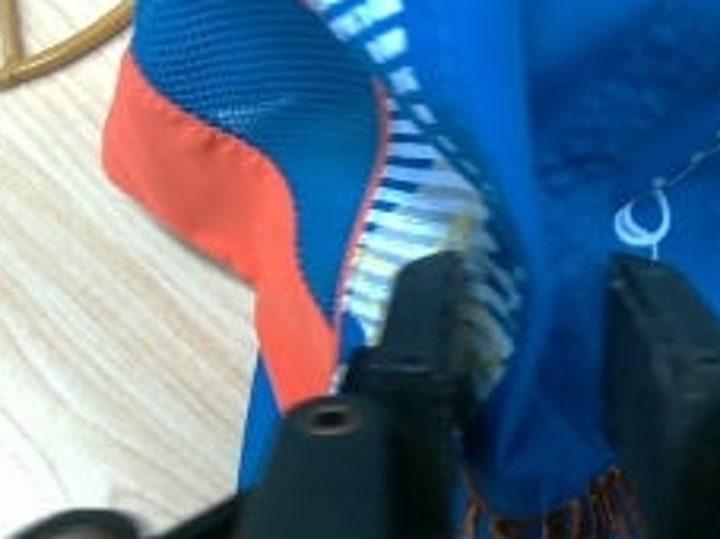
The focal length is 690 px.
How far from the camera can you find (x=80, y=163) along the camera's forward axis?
8.10 inches

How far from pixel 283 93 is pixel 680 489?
0.094m

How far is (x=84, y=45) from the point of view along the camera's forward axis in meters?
0.210

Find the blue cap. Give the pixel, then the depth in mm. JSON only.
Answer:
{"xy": [629, 90], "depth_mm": 87}

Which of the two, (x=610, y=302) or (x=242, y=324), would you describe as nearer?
(x=610, y=302)

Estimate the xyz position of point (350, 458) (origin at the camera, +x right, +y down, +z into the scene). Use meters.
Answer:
(-0.001, 0.017, 0.063)

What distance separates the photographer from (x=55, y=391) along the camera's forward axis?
0.193m

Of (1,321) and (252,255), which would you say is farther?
(1,321)

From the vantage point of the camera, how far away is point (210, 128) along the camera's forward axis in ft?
0.490

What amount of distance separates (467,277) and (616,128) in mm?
28

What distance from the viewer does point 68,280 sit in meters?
0.199

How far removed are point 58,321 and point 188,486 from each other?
57mm

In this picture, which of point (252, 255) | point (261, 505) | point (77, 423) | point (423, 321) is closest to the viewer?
point (261, 505)

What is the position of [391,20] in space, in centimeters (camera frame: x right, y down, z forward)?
(0.4, -2.7, 7.4)

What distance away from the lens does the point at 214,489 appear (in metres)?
0.177

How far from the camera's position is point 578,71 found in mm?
84

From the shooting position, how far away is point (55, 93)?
0.697 ft

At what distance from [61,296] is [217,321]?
44 mm
